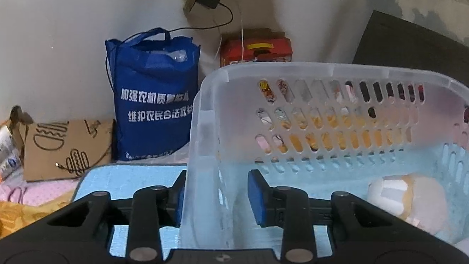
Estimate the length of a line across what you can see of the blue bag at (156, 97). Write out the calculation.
Real size ~ 38.1 cm
Opposite edges: (150, 30), (162, 155)
Size in the image = sqrt((162 - 150)**2 + (155 - 30)**2) = 126 px
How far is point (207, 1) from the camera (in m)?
0.741
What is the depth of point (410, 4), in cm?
83.8
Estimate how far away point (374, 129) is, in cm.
22.6
